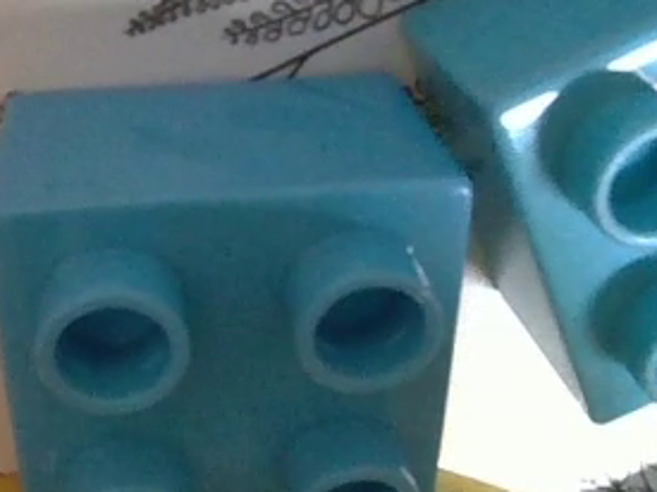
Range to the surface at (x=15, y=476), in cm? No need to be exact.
9 centimeters

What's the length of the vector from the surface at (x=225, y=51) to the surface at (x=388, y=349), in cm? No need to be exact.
3 centimeters

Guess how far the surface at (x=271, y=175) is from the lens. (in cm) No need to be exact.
6 centimeters

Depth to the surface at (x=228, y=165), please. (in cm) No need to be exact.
6 centimeters

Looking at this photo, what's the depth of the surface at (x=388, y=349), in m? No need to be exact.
0.07 meters

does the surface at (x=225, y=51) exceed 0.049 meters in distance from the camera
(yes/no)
yes

